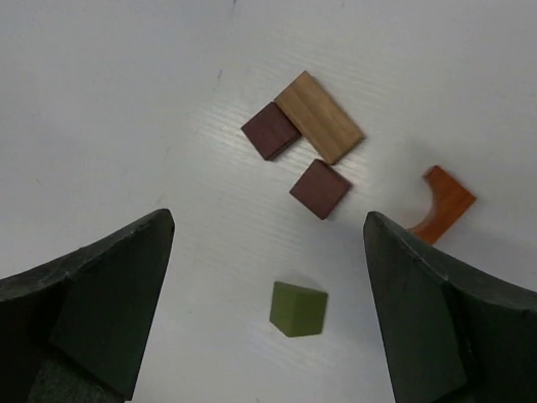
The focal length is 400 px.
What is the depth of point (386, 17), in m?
0.27
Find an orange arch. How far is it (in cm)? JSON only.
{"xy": [442, 204], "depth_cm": 23.2}
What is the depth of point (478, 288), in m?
0.08
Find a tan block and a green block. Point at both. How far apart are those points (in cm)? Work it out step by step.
Tan block: at (319, 117), depth ≈ 26.5 cm
Green block: at (299, 309), depth ≈ 26.6 cm
Gap in the image plane ≈ 12.8 cm
Depth gap = 26.6 - 26.5 = 0.1 cm
Total distance = √(gap in the image plane² + depth gap²) = √(12.8² + 0.1²) = 12.8 cm
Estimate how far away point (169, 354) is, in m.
0.30
